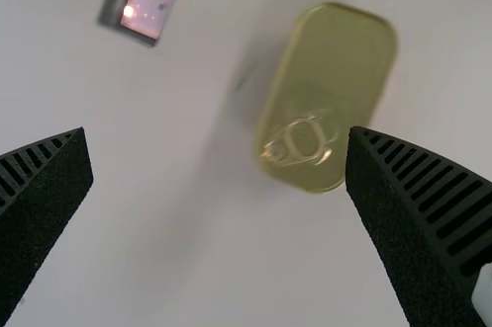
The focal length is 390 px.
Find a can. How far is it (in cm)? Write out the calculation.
Position in the image: (337, 62)
Endpoints: (287, 182), (359, 10)
Size in the image = sqrt((359 - 287)**2 + (182 - 10)**2) = 186 px
Actual size ~ 10.0 cm
Distance = focal length * actual size / size in the image = 390 * 10.0 / 186 = 21.0 cm
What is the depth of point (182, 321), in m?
0.289
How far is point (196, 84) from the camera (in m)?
0.275
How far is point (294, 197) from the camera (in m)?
0.266
